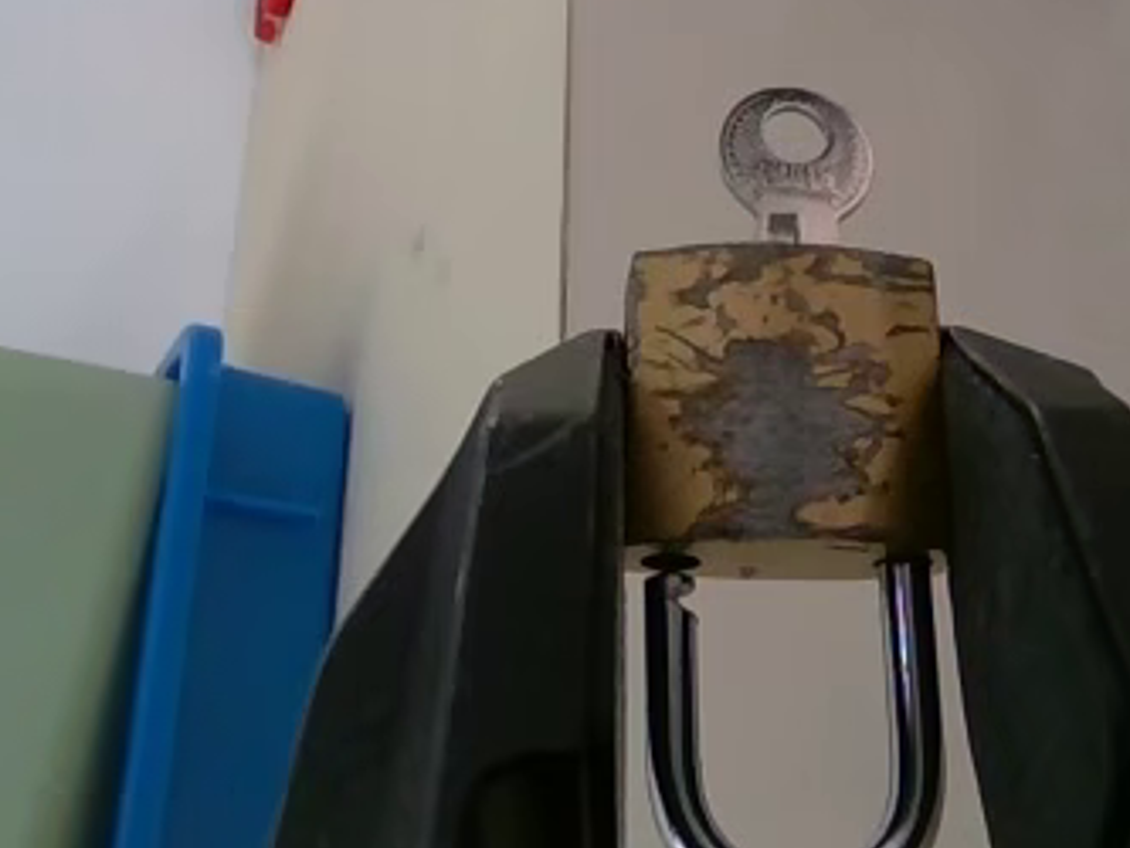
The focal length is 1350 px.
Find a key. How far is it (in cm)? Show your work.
Pixel: (785, 157)
Edges: (721, 166), (870, 166)
Span in the image = 870 - 721 = 149 px
Physical span ≈ 1.2 cm
Depth = focal length × physical span / span in the image = 1350 × 1.2 / 149 = 10.9 cm
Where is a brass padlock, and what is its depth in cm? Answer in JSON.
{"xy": [778, 432], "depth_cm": 9.2}
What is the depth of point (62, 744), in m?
0.390
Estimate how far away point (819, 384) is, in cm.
9.3
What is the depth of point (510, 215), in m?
0.376
